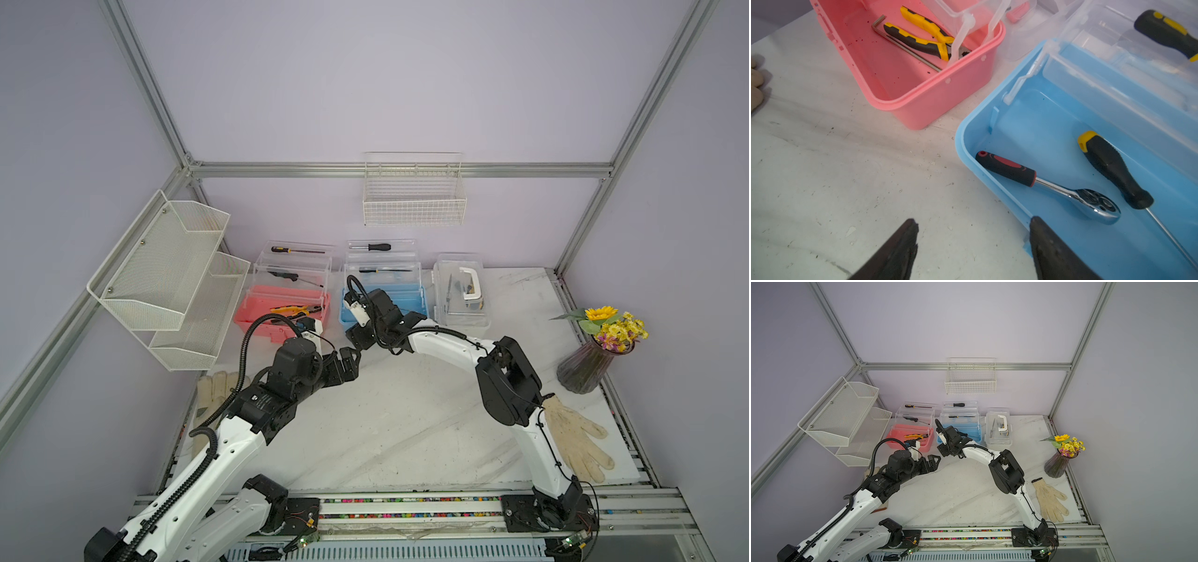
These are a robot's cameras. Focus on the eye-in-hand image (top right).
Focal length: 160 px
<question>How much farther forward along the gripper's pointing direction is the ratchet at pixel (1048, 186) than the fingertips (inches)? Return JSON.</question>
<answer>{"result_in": 2.8}</answer>
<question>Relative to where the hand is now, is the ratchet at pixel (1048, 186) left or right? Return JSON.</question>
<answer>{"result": "right"}</answer>
